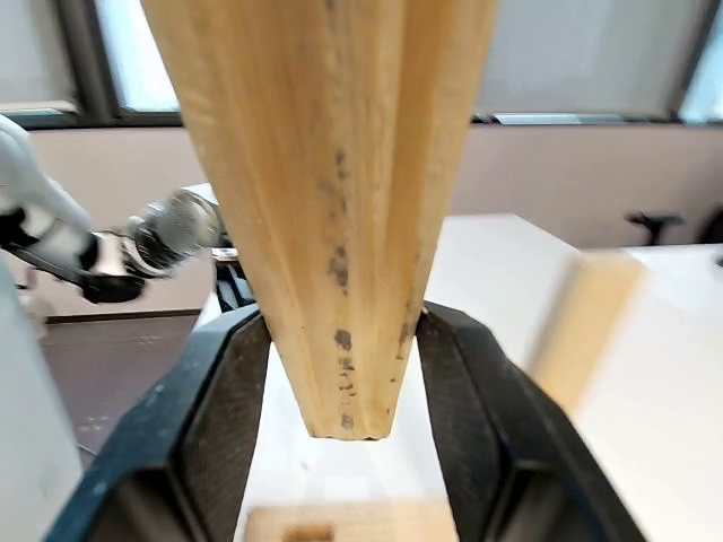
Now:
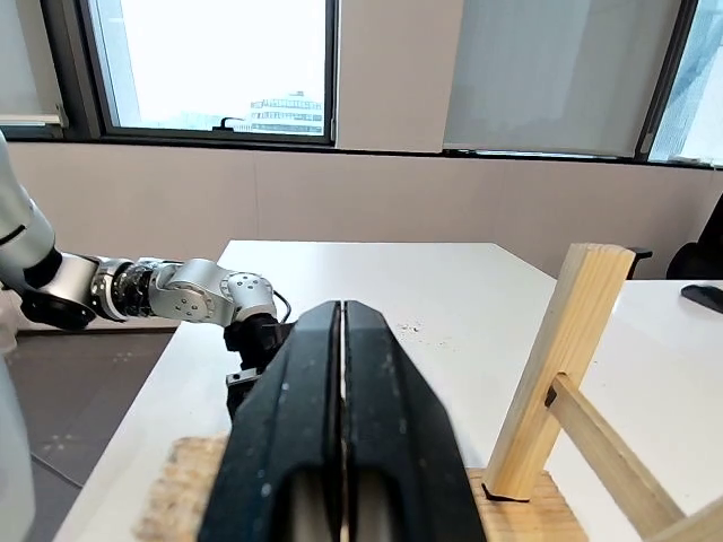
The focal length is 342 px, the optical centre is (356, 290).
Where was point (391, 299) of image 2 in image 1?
hidden
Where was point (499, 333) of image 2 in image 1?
[523, 312]
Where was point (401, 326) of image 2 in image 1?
hidden
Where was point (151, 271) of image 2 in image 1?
moved
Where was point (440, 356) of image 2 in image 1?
hidden
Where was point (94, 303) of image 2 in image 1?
moved
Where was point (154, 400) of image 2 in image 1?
hidden
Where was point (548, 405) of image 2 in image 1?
moved
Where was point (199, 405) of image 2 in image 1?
hidden
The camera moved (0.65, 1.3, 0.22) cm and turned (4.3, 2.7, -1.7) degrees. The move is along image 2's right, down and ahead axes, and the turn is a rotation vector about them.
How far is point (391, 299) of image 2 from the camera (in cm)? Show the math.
Match in image 1: hidden, so can't triangulate
Depth by eye: about 59.7 cm
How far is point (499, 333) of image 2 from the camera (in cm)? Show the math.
Match in image 1: (523, 312)
Lens distortion: small
Without the rotation = (523, 312) rotated by (-4.3, -2.7, 1.7) degrees = (504, 342)
Parallax in y = 342 - 333 = 9 px, too small to triangulate
Depth by eye: about 50.9 cm
